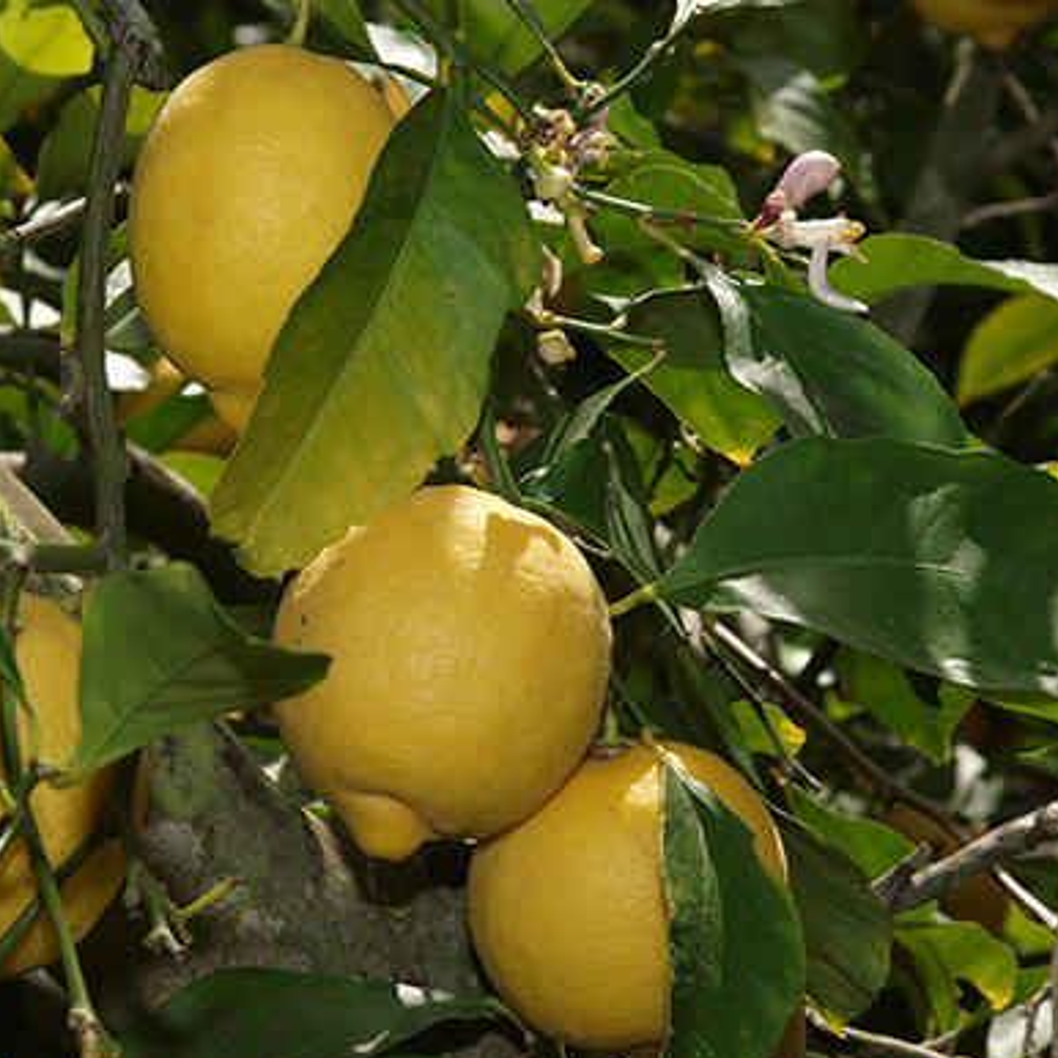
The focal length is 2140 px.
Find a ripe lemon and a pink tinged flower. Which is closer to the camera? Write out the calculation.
Ripe lemon: pixel (245, 206), depth ≈ 43.8 cm
Pink tinged flower: pixel (798, 185), depth ≈ 51.4 cm
Comparison: 43.8 < 51.4
Closer to the camera: ripe lemon
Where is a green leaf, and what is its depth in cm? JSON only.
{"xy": [925, 568], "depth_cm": 46.3}
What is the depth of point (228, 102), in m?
0.443
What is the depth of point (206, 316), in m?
0.445
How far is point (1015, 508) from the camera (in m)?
0.462
